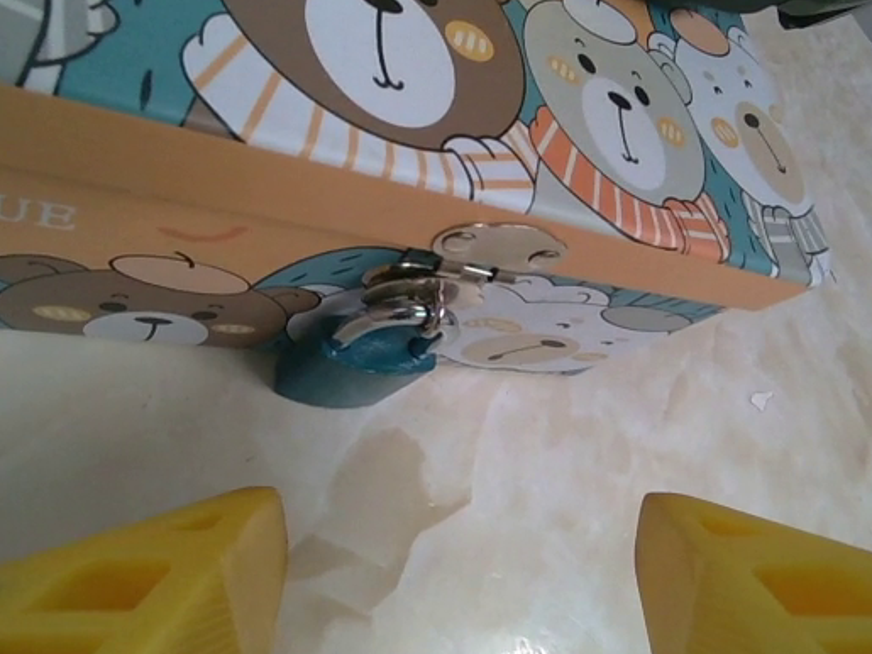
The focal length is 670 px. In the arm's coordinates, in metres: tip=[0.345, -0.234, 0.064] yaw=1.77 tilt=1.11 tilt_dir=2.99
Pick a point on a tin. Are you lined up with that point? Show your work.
Tin: pixel (264, 192)
Spot straight below the gripper: (316, 566)
Gap right in the image: about -0.040 m
Gap up in the image: about 0.031 m
Image right, in the arm's axes = (cos(yaw), sin(yaw)) = (cos(1.77), sin(1.77)) = (-0.198, 0.980)
Image up, in the arm's axes = (-sin(yaw), cos(yaw)) = (-0.980, -0.198)
Move = gap right * image right + gap up * image up = -0.040 * (-0.198, 0.980) + 0.031 * (-0.980, -0.198) = (-0.022, -0.045) m
Target = tip + move = (0.345, -0.234) + (-0.022, -0.045) = (0.323, -0.279) m
Length of the move = sqrt((-0.022)^2 + (-0.045)^2) = 0.050 m
Lined up (within 0.02 m)? 0.050 >= 0.02, so no
